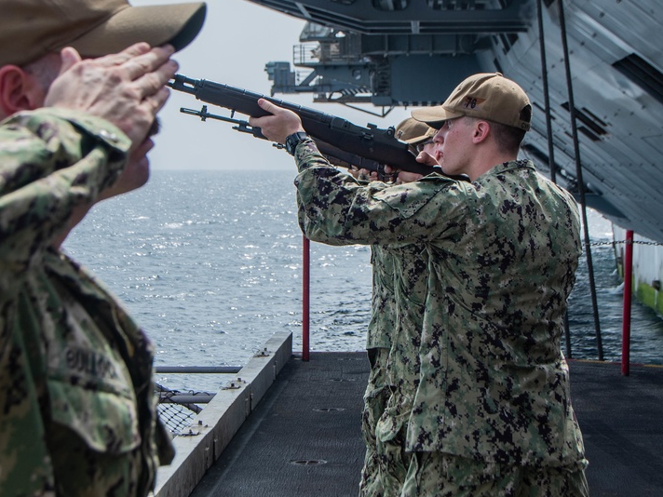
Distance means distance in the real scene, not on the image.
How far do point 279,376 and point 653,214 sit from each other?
11905 millimetres

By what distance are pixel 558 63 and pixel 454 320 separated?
11844 mm

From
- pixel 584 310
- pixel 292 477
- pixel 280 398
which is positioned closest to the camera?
pixel 292 477

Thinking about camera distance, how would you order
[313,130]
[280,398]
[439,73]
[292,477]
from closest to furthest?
[313,130], [292,477], [280,398], [439,73]

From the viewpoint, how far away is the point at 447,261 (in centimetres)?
292

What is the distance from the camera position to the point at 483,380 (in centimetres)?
285

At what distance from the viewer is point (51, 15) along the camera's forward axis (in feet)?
4.75

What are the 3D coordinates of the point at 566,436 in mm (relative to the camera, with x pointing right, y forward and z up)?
(646, 2857, -518)

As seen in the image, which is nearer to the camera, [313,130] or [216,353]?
[313,130]

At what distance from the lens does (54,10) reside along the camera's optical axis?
1.45 m

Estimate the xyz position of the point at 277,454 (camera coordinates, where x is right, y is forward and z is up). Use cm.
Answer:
(-33, 635, -125)

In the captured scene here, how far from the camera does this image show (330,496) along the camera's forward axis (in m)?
5.51

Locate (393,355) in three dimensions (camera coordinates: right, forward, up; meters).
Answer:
(0.23, 3.82, -0.39)

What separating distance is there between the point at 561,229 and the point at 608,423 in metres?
4.66

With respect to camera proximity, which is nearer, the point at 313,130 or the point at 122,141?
the point at 122,141

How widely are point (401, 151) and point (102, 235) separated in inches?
2576

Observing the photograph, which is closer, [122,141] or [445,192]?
[122,141]

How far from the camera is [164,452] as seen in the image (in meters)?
1.62

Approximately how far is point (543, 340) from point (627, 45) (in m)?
8.59

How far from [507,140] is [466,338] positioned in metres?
0.63

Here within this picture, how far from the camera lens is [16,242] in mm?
1152

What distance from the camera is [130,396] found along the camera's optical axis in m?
1.39

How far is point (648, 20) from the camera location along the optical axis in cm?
954
